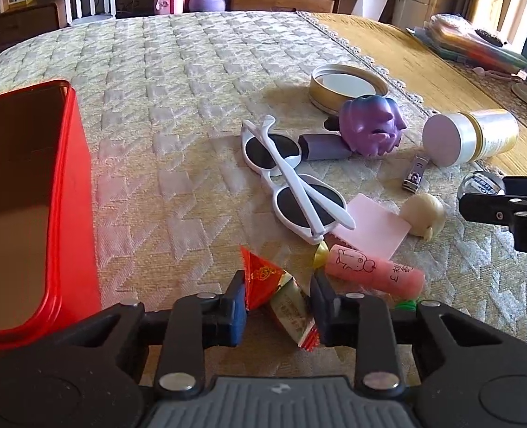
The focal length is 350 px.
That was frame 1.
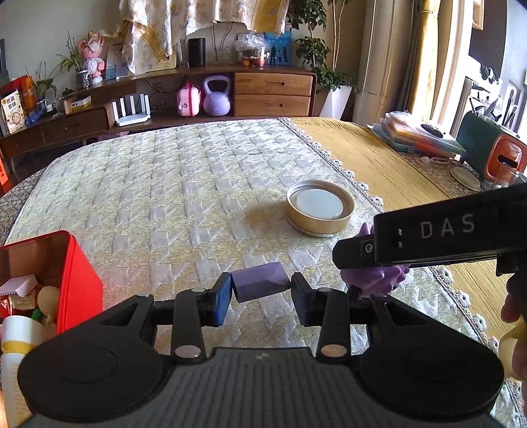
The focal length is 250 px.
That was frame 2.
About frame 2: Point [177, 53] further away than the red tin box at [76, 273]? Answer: Yes.
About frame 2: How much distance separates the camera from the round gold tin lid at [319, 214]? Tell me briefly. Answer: Roughly 0.253 metres from the viewpoint.
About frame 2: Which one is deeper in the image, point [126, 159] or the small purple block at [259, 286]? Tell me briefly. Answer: Point [126, 159], I'd say.
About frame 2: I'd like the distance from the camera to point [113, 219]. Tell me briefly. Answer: I'd say 0.257 metres.
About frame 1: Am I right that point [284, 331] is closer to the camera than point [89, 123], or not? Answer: Yes.
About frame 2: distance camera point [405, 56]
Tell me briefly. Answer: Point [405, 56] sits about 1.230 metres away.
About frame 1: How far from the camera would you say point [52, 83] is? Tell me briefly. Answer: Point [52, 83] sits about 0.190 metres away.
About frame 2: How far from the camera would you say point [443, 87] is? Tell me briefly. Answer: Point [443, 87] sits about 1.183 metres away.
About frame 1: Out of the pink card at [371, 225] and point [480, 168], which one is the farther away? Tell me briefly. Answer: The farther one is point [480, 168].
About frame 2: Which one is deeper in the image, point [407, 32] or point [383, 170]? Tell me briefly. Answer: My answer is point [407, 32].
